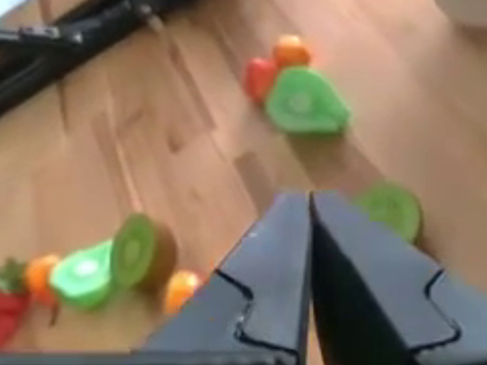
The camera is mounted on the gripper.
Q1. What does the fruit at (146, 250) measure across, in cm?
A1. Around 4.8 cm across.

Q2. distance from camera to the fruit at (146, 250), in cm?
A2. Close to 43.6 cm.

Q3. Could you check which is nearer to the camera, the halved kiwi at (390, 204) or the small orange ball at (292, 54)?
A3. Pretty sure it's the halved kiwi.

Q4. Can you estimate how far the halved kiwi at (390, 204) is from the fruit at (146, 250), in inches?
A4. About 6.6 in apart.

